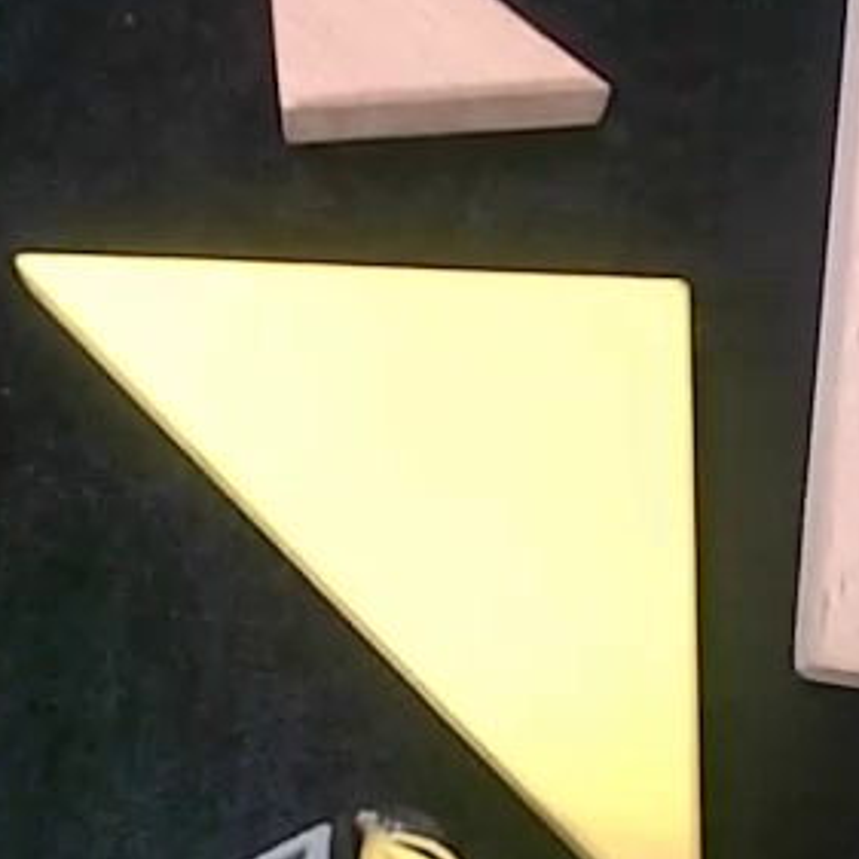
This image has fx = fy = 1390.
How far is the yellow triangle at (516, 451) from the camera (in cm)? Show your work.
Actual size ≈ 4.9 cm
Opposite edges: (345, 618), (687, 286)
Size in pixels = sqrt((687 - 345)^2 + (618 - 286)^2) = 477 px
Depth = focal length * actual size / size in pixels = 1390 * 4.9 / 477 = 14.3 cm
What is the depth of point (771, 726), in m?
0.140
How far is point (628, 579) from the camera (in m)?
0.141
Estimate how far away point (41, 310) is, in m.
0.144
